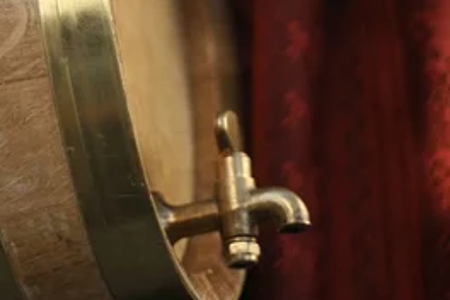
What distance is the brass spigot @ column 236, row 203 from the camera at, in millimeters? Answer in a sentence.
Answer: In this image, the depth of the brass spigot @ column 236, row 203 is roughly 637 millimeters.
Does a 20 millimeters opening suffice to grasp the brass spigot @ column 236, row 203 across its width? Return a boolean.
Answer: false
